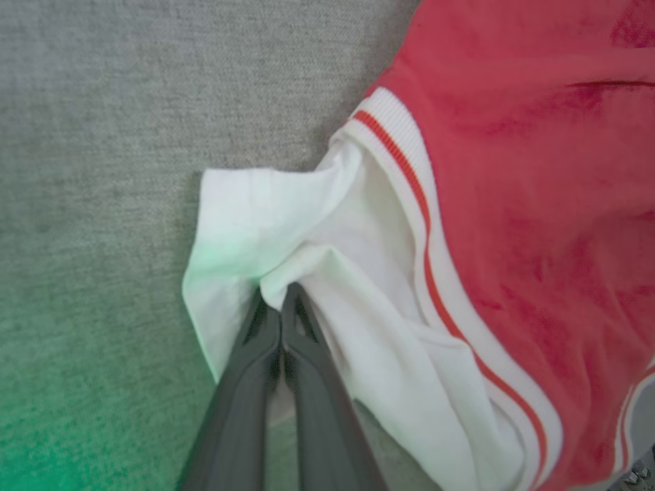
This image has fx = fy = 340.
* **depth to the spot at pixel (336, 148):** 3.7 inches
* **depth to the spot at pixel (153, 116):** 2.9 inches
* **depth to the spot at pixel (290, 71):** 3.5 inches
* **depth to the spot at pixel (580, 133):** 5.8 inches
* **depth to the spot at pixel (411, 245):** 4.2 inches
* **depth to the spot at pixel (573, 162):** 5.6 inches
